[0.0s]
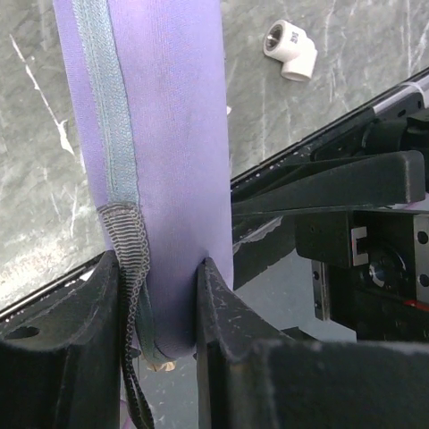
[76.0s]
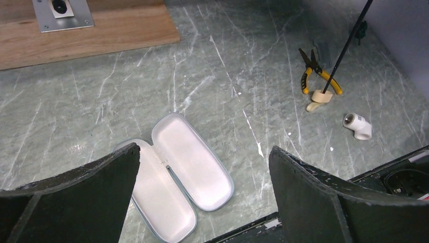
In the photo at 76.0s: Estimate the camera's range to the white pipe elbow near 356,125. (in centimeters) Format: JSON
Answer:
{"result_cm": 50.1}
